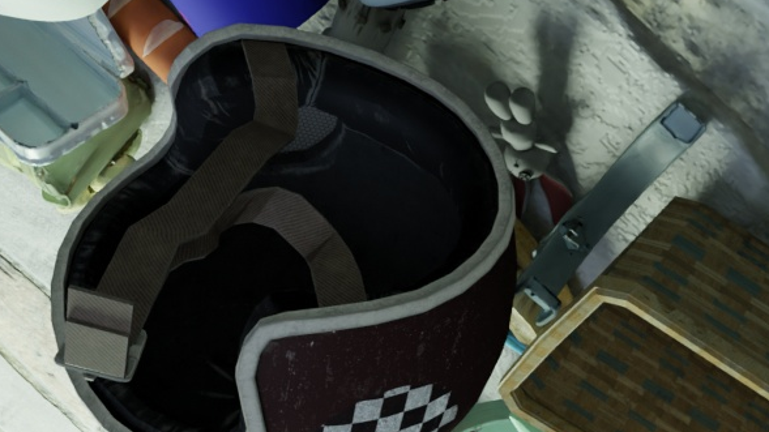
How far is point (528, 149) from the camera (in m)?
0.706
